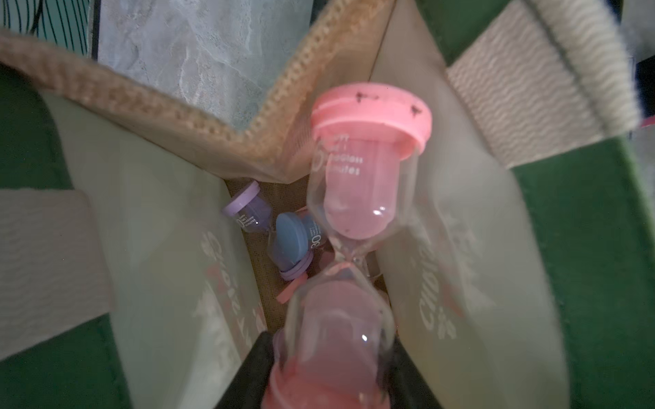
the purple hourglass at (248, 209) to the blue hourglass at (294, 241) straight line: 7 cm
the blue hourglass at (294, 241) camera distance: 20 cm
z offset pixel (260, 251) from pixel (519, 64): 20 cm
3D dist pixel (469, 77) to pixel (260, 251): 25 cm
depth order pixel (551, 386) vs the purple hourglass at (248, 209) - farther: the purple hourglass at (248, 209)
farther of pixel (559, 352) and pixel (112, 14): pixel (112, 14)
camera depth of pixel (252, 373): 7 cm
